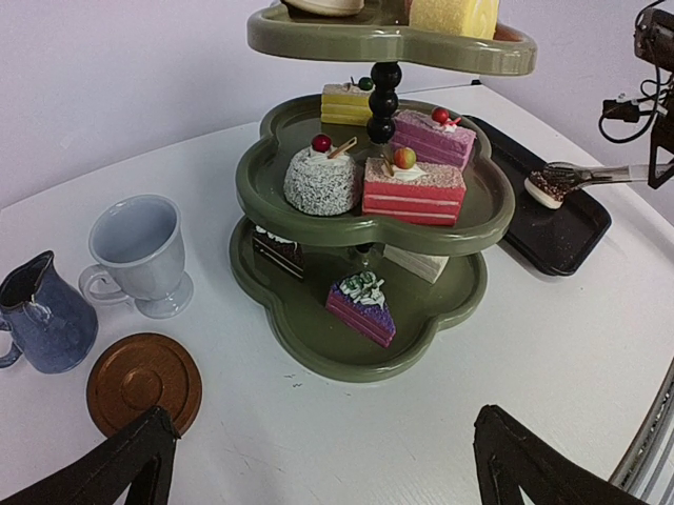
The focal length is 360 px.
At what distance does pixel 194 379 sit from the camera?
277 mm

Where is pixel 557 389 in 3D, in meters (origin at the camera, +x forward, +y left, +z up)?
(0.291, -0.234, -0.146)

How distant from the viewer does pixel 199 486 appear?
0.732 ft

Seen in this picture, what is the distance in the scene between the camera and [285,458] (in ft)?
0.812

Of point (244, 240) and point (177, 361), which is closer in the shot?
point (177, 361)

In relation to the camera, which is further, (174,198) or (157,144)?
(157,144)

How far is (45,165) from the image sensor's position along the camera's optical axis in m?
0.441

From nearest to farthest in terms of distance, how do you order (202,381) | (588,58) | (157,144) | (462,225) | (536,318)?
(462,225) → (202,381) → (536,318) → (157,144) → (588,58)

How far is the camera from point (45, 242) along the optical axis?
0.377 m

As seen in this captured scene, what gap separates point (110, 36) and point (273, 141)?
344mm

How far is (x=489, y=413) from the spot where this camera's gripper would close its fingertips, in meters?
0.047

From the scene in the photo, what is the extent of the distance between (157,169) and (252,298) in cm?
28.0

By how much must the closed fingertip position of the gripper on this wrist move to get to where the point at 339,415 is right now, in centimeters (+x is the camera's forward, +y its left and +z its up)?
(18.2, -1.1, -8.8)

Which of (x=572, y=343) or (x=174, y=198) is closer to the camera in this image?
(x=572, y=343)

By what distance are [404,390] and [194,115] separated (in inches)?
20.45

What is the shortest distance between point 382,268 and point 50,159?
0.528 meters

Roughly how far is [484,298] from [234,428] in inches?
11.30

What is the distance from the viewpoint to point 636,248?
443 millimetres

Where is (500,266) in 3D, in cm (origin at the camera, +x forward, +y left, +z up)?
(39.9, -21.1, -2.5)

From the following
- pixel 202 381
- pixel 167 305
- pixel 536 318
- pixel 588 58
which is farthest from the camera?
pixel 588 58

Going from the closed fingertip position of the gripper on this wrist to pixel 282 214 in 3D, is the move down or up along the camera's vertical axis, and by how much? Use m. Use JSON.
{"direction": "up", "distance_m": 0.073}

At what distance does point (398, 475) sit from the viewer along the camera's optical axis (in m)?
0.241

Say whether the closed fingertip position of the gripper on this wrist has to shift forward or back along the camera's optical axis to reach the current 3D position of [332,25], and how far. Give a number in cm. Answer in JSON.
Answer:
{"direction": "forward", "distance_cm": 5.5}

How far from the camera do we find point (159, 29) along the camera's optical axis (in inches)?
16.43

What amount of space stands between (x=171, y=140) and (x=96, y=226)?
32.8 centimetres

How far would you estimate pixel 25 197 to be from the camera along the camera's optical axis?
447mm

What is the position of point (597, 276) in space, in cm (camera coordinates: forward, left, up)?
(39.8, -37.6, -4.2)
